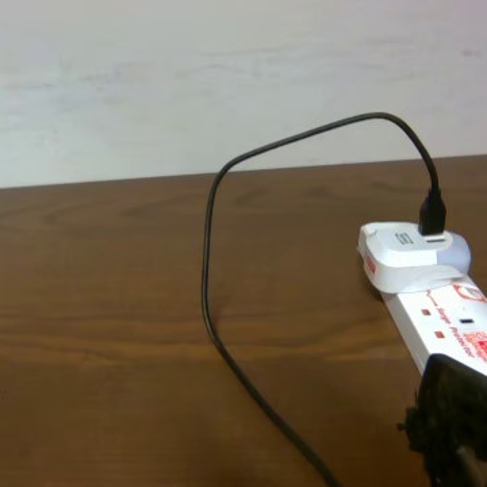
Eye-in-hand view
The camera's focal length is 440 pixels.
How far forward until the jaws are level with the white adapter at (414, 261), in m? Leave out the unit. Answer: 0.211
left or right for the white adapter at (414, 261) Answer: right
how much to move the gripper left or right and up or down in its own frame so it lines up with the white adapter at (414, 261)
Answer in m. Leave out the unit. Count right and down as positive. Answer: (0.161, 0.073)
